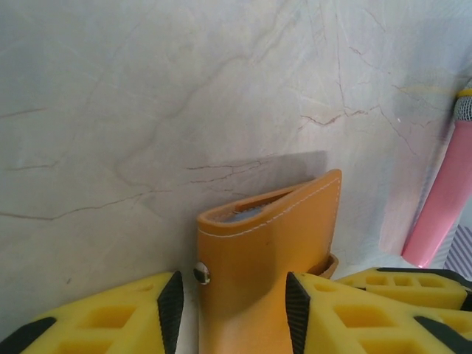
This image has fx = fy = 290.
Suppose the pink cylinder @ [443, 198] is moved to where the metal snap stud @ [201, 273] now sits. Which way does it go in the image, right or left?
Left.
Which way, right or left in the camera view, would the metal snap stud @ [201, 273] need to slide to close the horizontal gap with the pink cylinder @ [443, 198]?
Right.
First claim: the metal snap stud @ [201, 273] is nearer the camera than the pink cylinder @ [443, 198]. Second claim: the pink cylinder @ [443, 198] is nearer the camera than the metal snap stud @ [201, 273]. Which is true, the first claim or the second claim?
The first claim.
